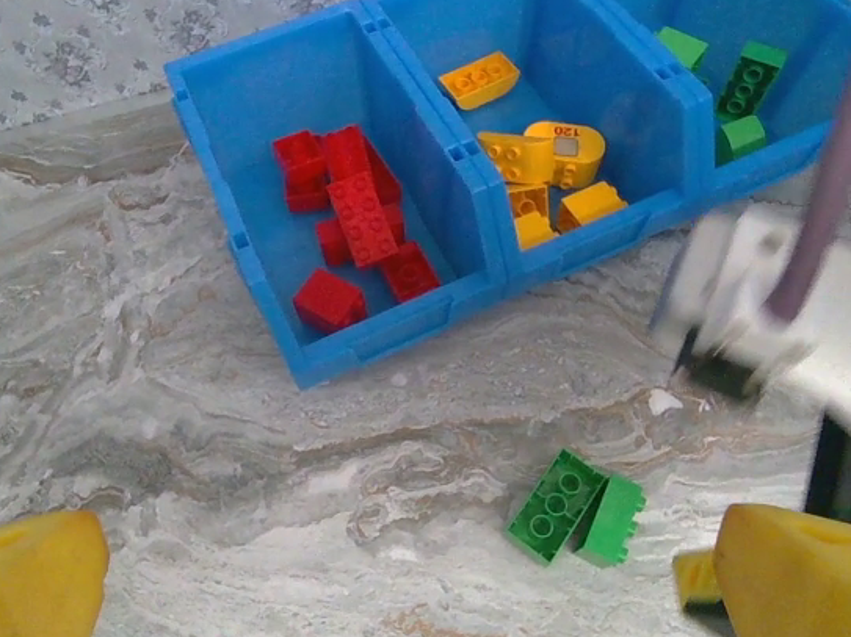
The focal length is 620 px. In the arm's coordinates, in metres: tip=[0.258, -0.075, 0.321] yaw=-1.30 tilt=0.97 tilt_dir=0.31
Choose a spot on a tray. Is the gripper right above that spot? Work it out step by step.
Tray: at (300, 365)
Where the gripper would land: (436, 635)
Error right in the picture ≈ -0.080 m
Error up in the picture ≈ 0.147 m
Picture right, in the arm's axes = (cos(yaw), sin(yaw)) = (cos(-1.30), sin(-1.30)) = (0.267, -0.964)
Picture up, in the arm's axes = (-sin(yaw), cos(yaw)) = (0.964, 0.267)
Move = error right × picture right + error up × picture up = -0.080 × (0.267, -0.964) + 0.147 × (0.964, 0.267) = (0.120, 0.116) m
Target = tip + move = (0.258, -0.075) + (0.120, 0.116) = (0.378, 0.041) m
Length of the move = √(0.120² + 0.116²) = 0.167 m
Lined up (within 0.02 m)? 0.167 ≥ 0.02, so no
